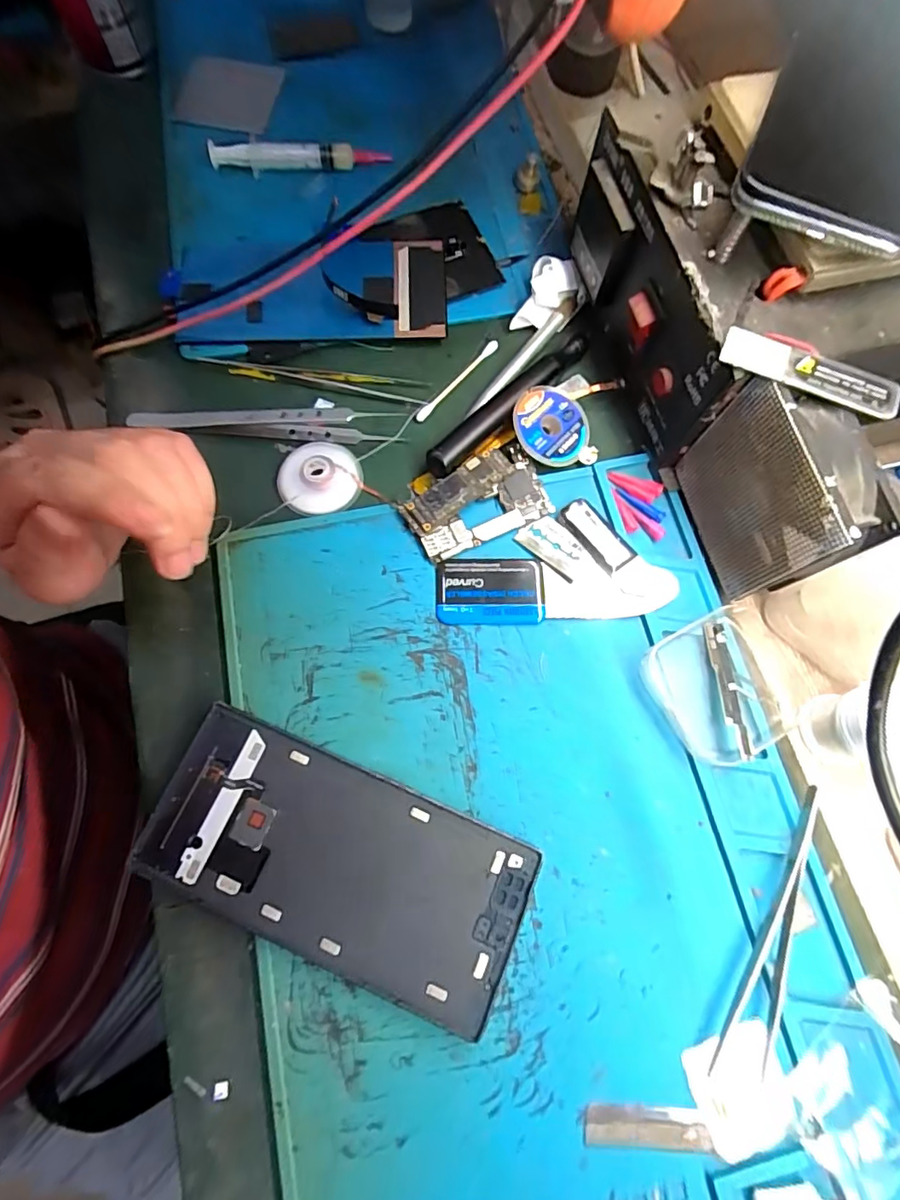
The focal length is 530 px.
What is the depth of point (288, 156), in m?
0.341
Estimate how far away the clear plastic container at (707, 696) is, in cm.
25.4
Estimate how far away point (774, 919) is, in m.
0.224
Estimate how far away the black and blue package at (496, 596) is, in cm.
27.3
